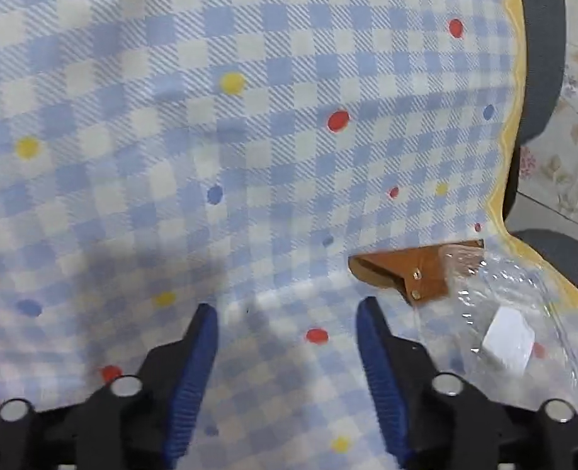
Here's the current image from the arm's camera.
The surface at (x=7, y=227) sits 158 mm from the camera.
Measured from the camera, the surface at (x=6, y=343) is 206 mm away.
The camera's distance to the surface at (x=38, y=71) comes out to 134 mm.
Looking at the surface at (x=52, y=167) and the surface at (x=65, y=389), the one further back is the surface at (x=65, y=389).
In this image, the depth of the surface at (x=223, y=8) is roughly 172 mm.
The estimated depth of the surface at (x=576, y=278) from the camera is 305 mm.
